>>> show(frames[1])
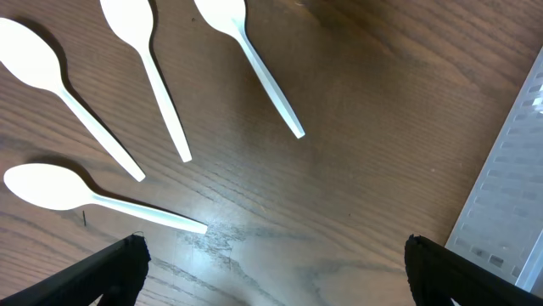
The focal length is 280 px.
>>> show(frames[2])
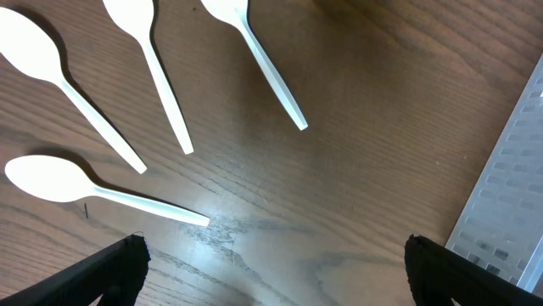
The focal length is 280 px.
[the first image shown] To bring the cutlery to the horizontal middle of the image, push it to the right.
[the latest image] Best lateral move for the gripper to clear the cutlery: right.
